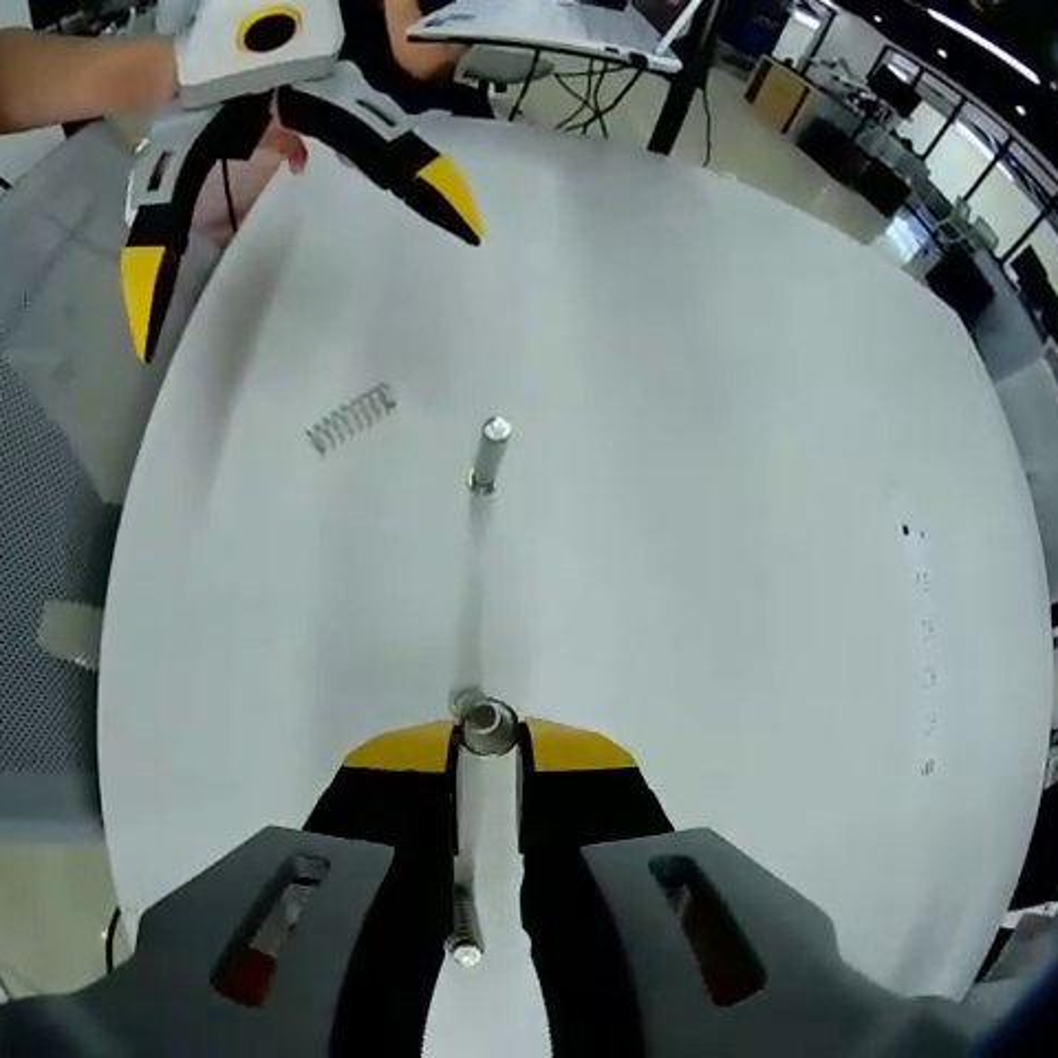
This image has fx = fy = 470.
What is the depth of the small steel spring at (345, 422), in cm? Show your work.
Real span ≈ 5.4 cm
Opposite edges: (310, 443), (392, 395)
Span in the image = √((392 - 310)² + (443 - 395)²) = 95 px
Depth = focal length · real span / span in the image = 470 · 5.4 / 95 = 26.7 cm
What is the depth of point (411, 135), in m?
0.168
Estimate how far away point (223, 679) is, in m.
0.199
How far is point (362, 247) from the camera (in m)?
0.301
